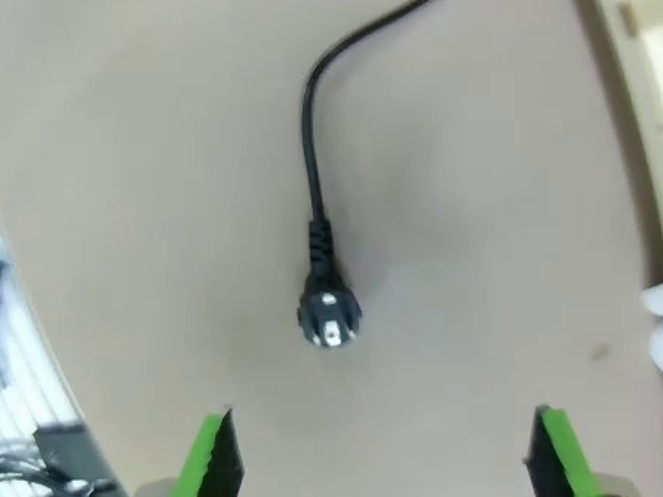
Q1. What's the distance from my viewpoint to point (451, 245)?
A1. Around 319 millimeters.

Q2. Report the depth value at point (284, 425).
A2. I'd estimate 339 millimeters.

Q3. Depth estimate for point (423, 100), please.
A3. Depth: 306 millimeters.

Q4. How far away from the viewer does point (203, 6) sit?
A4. The depth is 298 millimeters.

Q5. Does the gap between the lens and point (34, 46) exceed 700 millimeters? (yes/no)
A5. No

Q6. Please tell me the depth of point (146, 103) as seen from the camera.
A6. The camera is 307 millimeters from point (146, 103).

